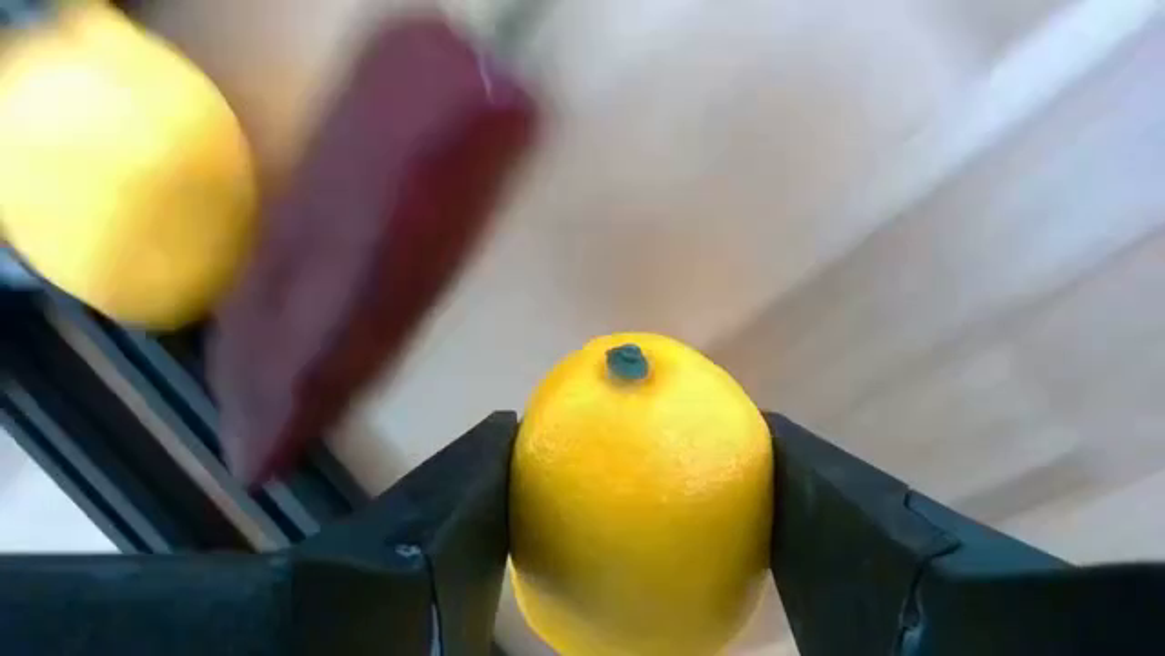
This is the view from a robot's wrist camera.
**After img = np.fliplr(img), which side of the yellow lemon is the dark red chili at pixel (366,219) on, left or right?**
Right.

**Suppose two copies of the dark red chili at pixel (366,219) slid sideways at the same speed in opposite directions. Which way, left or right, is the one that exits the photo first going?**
Left.

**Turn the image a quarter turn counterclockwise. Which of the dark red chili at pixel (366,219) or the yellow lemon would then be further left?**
The dark red chili.

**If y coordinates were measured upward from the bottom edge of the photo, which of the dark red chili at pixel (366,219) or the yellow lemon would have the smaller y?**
The yellow lemon.

